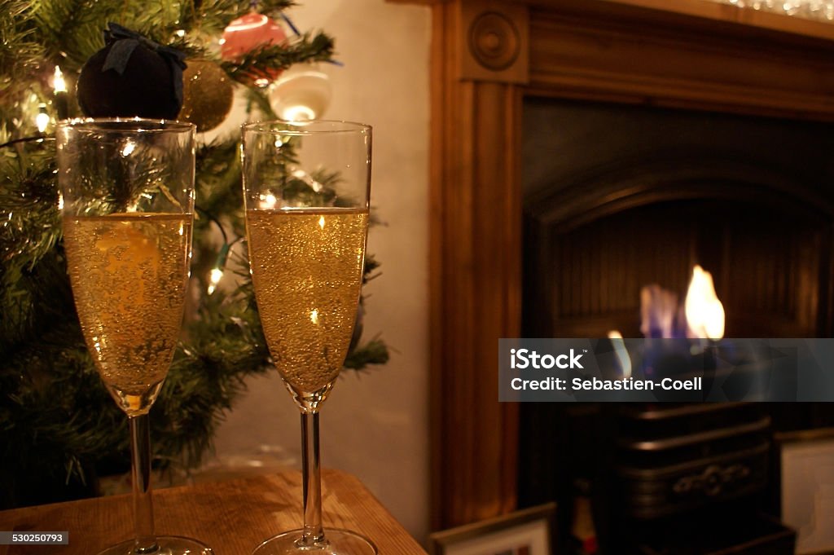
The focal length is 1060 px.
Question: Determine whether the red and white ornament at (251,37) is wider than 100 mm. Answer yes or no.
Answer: no

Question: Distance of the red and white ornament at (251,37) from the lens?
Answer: roughly 894 mm

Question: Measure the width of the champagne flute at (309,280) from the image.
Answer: roughly 58 mm

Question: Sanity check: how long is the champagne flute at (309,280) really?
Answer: roughly 236 mm

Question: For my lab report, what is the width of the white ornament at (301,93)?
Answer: roughly 58 mm

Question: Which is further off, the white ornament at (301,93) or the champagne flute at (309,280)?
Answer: the white ornament

